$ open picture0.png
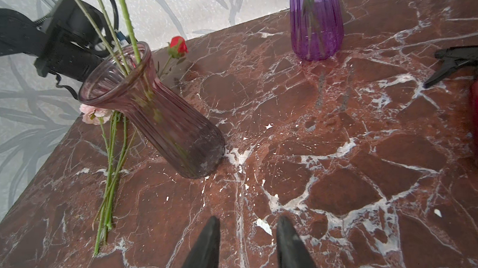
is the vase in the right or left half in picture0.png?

Left.

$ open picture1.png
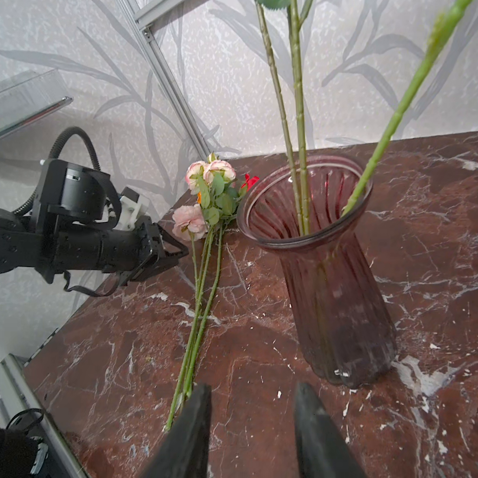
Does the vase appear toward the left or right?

Right.

